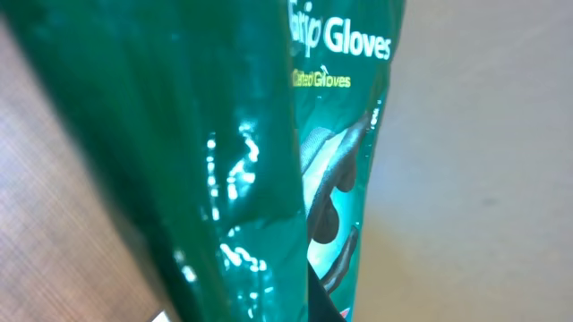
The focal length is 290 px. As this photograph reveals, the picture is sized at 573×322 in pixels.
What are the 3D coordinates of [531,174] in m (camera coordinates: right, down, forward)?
(0.156, 0.009, 0.181)

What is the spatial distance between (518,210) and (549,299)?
0.240ft

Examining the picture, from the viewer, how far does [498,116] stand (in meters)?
0.176

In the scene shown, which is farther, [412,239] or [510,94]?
[412,239]

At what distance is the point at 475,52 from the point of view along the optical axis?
0.169 metres

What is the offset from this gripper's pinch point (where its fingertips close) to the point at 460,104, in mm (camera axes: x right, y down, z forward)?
(112, -70, 88)

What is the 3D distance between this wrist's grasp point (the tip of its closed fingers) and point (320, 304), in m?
0.034

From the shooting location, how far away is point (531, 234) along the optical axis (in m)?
0.193

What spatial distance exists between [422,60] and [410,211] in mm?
111

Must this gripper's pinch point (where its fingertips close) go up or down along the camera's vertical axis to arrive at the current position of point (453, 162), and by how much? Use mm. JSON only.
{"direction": "up", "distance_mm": 33}

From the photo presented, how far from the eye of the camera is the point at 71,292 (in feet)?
0.625

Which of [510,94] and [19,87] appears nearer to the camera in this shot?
[510,94]

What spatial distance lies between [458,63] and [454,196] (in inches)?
3.60

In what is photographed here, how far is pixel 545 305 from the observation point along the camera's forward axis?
0.207m

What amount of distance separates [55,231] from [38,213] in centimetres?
1.7

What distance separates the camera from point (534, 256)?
7.78 inches

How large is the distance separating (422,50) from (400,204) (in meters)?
0.112

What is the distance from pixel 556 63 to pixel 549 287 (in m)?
0.153

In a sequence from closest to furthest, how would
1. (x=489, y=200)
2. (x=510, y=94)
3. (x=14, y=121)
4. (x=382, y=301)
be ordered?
(x=510, y=94), (x=489, y=200), (x=14, y=121), (x=382, y=301)

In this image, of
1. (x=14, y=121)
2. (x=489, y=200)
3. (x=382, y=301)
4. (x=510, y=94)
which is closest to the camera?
(x=510, y=94)

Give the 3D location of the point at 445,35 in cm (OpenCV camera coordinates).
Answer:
(9.7, -7.5, 17.2)

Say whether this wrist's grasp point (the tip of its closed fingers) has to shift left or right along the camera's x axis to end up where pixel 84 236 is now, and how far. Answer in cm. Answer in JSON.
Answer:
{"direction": "left", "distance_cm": 14.7}

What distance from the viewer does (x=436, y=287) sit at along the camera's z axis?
0.238m

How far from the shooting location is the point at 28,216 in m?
0.196

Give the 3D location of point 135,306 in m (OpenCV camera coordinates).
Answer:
(-0.108, 0.107, 0.210)

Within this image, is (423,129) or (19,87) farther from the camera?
(19,87)

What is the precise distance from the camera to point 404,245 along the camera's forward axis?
236 mm
